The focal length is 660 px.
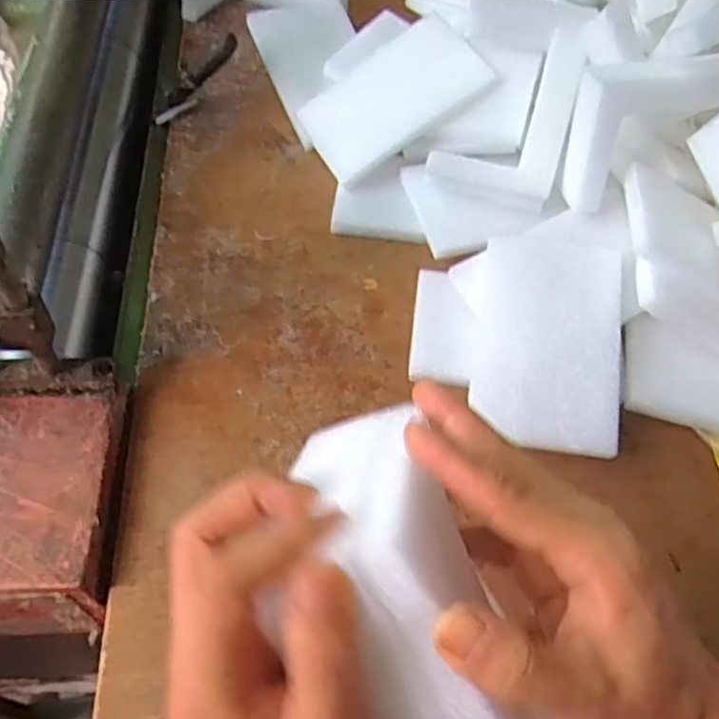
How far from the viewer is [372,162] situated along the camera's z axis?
2.148 ft

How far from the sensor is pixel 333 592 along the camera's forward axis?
20.6 centimetres

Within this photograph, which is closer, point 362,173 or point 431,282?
point 431,282

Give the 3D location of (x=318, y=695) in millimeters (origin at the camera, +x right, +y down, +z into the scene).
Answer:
(-12, 103, 200)

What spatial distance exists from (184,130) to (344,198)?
195mm

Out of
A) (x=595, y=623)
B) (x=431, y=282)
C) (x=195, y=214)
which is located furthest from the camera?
(x=195, y=214)

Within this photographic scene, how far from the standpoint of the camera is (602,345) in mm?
504

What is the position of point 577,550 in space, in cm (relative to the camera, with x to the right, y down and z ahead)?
(7.6, 6.7, 23.0)

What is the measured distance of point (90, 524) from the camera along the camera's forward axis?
0.432m

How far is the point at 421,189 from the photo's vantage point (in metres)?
0.631

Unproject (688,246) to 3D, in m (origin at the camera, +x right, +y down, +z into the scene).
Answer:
(0.259, -0.089, 0.517)

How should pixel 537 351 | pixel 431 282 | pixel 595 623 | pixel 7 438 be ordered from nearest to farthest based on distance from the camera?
pixel 595 623
pixel 7 438
pixel 537 351
pixel 431 282

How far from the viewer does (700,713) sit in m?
0.225

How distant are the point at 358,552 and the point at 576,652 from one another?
0.270 ft

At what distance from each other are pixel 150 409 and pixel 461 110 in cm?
40.2

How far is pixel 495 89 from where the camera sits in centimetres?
62.2

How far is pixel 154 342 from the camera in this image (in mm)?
544

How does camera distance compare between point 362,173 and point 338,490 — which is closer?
point 338,490

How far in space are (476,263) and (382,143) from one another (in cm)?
19.1

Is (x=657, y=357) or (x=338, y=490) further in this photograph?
(x=657, y=357)

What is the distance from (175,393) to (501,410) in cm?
25.0

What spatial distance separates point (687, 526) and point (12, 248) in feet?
1.681

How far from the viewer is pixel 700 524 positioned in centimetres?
47.3
